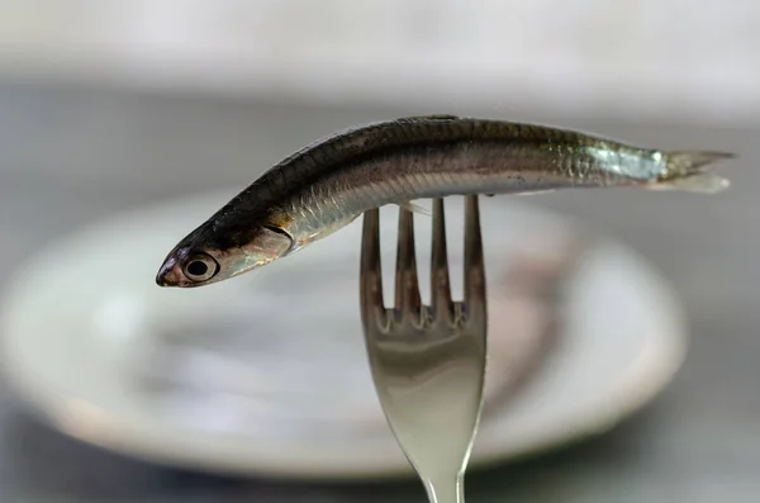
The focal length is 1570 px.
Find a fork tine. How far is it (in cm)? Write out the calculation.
Position in the image: (474, 264)
Edge pixels: (471, 195), (476, 323)
Size in the image = √((476 − 471)² + (323 − 195)²) = 128 px
Physical size ≈ 2.5 cm
Distance from the camera = focal length × physical size ÷ size in the image = 1570 × 2.5 ÷ 128 = 30.7 cm
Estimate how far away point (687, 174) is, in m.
0.298
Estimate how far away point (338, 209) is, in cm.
26.7
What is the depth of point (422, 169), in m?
0.269
